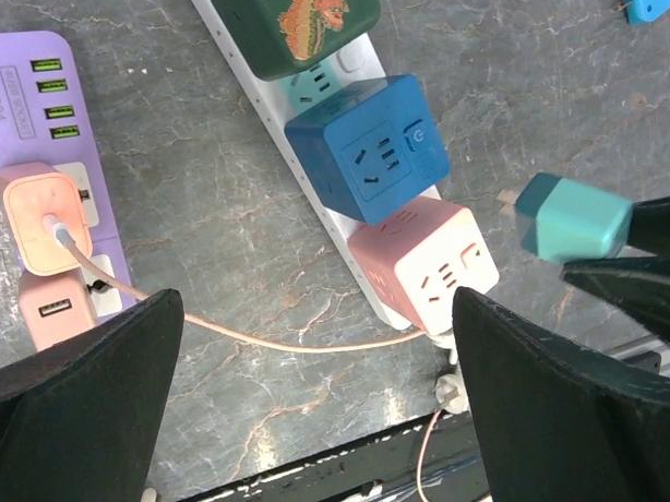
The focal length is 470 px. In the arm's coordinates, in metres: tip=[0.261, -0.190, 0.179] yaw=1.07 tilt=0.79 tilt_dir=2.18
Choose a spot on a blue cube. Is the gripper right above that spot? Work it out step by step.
Blue cube: pixel (363, 139)
Where the gripper would land: (208, 225)
Gap right in the picture: about 0.061 m
Gap up in the picture: about 0.051 m
Picture right, in the arm's axes = (cos(yaw), sin(yaw)) = (cos(1.07), sin(1.07)) = (0.480, 0.877)
Picture up, in the arm's axes = (-sin(yaw), cos(yaw)) = (-0.877, 0.480)
Move = gap right * picture right + gap up * picture up = 0.061 * (0.480, 0.877) + 0.051 * (-0.877, 0.480) = (-0.015, 0.078) m
Target = tip + move = (0.261, -0.190) + (-0.015, 0.078) = (0.246, -0.112) m
Length of the move = sqrt((-0.015)^2 + 0.078^2) = 0.079 m
Lined up (within 0.02 m)? 0.079 >= 0.02, so no
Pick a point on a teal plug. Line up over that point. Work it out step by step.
Teal plug: pixel (573, 217)
Where the gripper would land: (208, 225)
Gap right in the picture: about 0.131 m
Gap up in the picture: about 0.017 m
Picture right, in the arm's axes = (cos(yaw), sin(yaw)) = (cos(1.07), sin(1.07)) = (0.480, 0.877)
Picture up, in the arm's axes = (-sin(yaw), cos(yaw)) = (-0.877, 0.480)
Move = gap right * picture right + gap up * picture up = 0.131 * (0.480, 0.877) + 0.017 * (-0.877, 0.480) = (0.048, 0.123) m
Target = tip + move = (0.261, -0.190) + (0.048, 0.123) = (0.309, -0.067) m
Length of the move = sqrt(0.048^2 + 0.123^2) = 0.132 m
Lined up before moving (within 0.02 m)? 0.132 >= 0.02, so no
